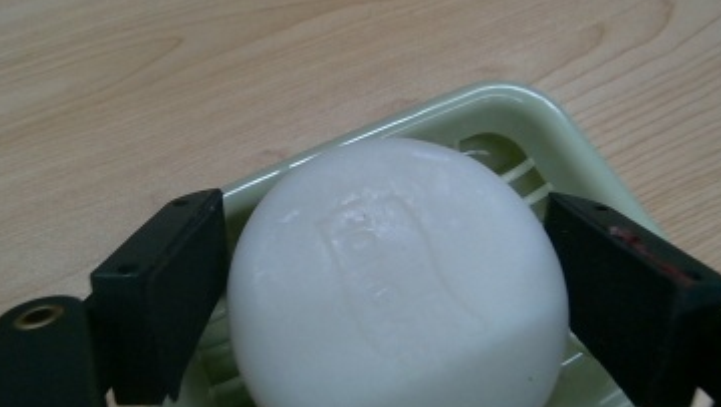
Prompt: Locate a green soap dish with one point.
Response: <505, 111>

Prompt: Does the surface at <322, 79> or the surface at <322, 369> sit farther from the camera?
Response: the surface at <322, 79>

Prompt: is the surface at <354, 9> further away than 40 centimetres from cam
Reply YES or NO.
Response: NO

